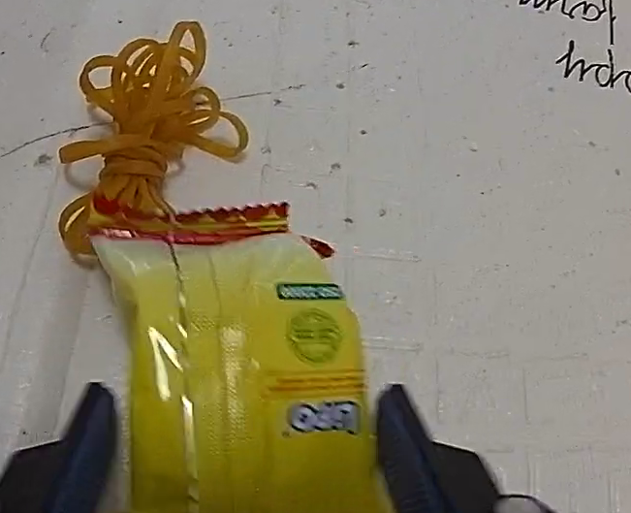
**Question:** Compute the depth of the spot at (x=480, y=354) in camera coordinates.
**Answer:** ~15 cm.

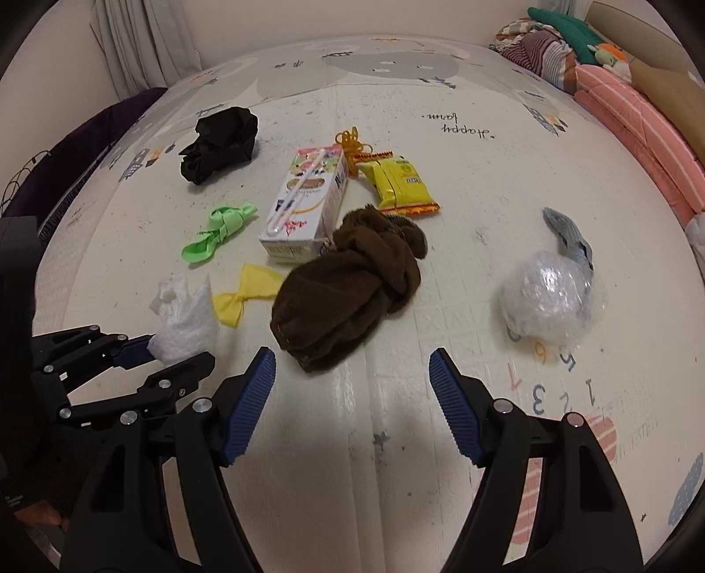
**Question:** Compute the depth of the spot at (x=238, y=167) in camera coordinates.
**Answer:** ~32 cm.

